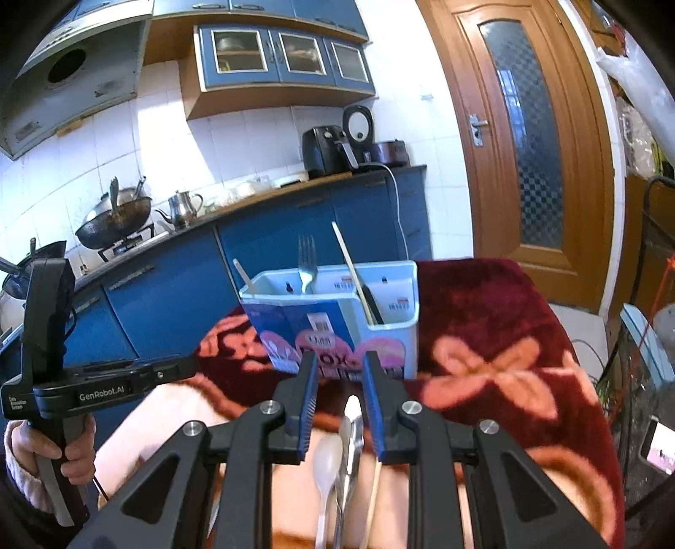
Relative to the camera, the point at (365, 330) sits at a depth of 24 cm.
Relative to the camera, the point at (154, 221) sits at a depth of 92 cm.
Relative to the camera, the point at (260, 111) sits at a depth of 113 cm.
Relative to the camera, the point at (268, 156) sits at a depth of 124 cm.
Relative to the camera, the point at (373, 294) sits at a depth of 29 cm.
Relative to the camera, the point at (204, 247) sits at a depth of 67 cm.
